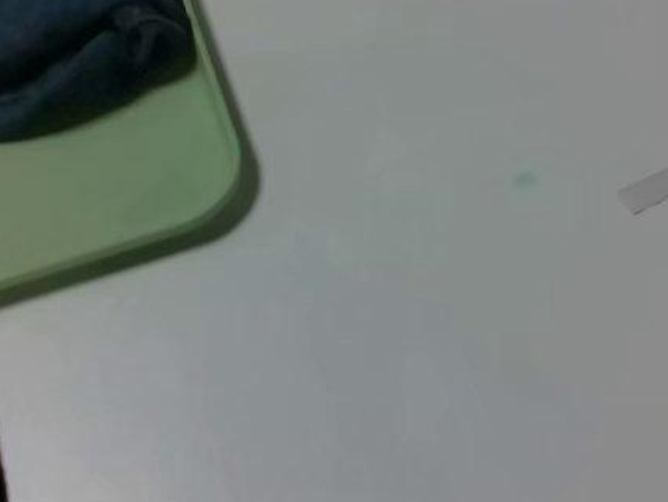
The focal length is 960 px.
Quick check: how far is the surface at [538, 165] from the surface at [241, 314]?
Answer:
139 mm
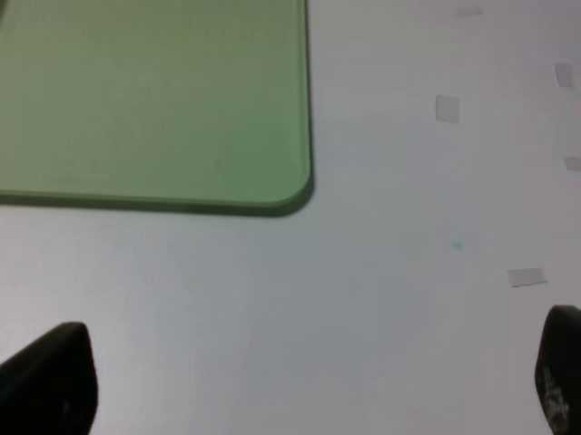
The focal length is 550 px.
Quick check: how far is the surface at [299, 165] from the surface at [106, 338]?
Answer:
184 mm
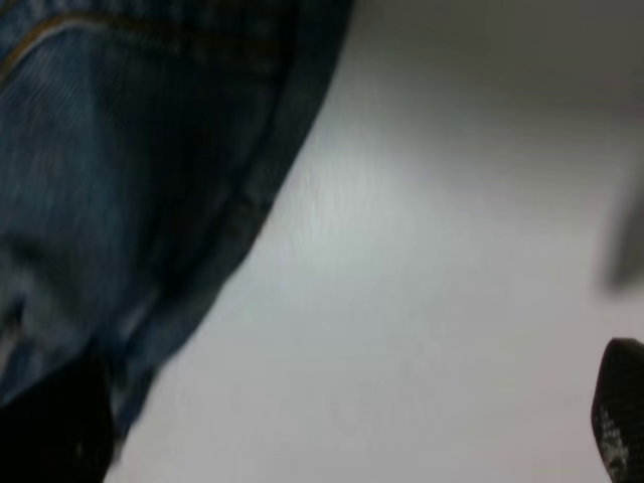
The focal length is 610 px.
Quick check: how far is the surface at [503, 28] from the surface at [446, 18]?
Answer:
11 mm
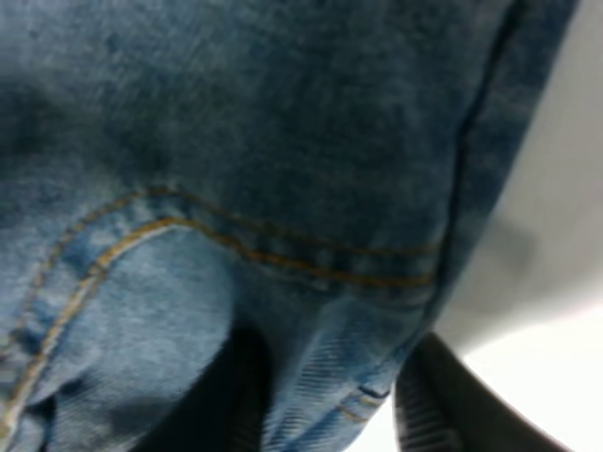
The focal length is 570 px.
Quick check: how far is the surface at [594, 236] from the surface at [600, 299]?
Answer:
13 mm
